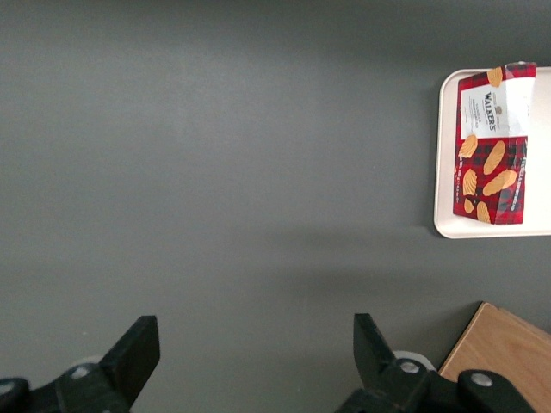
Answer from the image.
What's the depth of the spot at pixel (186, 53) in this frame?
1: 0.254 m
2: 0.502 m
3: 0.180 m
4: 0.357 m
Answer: 2: 0.502 m
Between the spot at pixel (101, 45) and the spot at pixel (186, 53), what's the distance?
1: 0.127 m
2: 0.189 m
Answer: 1: 0.127 m
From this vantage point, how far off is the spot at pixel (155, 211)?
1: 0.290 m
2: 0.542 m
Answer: 2: 0.542 m
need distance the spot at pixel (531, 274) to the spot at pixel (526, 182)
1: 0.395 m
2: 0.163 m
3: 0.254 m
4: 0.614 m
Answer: 2: 0.163 m
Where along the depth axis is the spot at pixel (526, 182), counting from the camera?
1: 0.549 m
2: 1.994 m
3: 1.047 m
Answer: 1: 0.549 m
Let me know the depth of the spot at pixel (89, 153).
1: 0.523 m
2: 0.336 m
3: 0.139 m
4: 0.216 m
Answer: 1: 0.523 m
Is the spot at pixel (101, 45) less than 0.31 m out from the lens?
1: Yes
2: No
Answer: 2: No
